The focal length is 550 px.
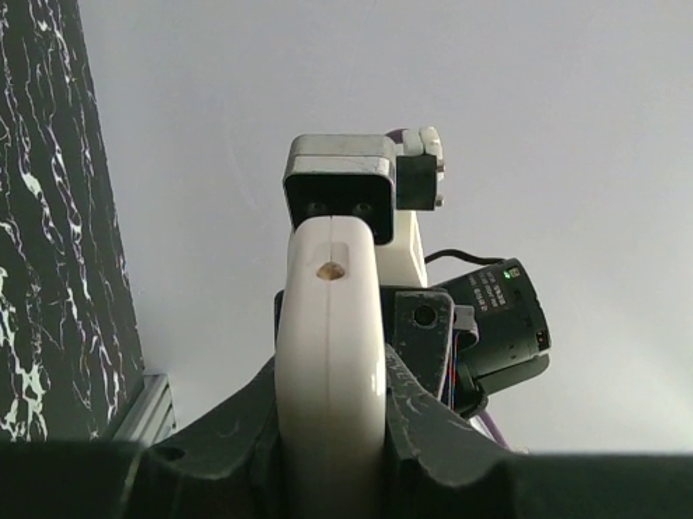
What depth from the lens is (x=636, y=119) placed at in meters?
0.701

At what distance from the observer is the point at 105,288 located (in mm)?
548

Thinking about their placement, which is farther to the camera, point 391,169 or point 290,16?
point 290,16

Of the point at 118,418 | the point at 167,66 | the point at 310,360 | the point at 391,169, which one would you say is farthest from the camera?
the point at 167,66

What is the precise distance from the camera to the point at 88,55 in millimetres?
583

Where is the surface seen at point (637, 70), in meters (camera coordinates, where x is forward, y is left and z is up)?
(0.687, -0.362, 0.235)

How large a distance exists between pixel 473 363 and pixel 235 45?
1.665 feet

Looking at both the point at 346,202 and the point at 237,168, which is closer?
the point at 346,202

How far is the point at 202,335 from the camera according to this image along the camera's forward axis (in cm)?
72.4

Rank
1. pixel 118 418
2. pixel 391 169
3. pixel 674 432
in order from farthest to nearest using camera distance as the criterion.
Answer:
pixel 674 432 → pixel 118 418 → pixel 391 169

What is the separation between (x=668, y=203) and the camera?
0.731 meters

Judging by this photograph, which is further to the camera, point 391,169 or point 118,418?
point 118,418

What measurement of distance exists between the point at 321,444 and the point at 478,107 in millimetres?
664

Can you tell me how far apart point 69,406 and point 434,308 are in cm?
36.7

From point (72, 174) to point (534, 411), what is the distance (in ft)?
2.213

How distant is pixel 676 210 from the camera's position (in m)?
0.734

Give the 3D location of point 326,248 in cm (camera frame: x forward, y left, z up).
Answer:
(10.5, 0.4, 0.2)

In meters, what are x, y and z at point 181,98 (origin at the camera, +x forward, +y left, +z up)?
(0.650, 0.195, 0.190)

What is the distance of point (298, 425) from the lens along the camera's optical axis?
7.9cm

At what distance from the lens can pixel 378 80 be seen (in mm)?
669

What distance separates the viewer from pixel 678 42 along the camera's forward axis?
2.236 ft

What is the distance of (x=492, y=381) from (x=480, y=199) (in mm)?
438

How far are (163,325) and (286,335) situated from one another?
0.673 meters
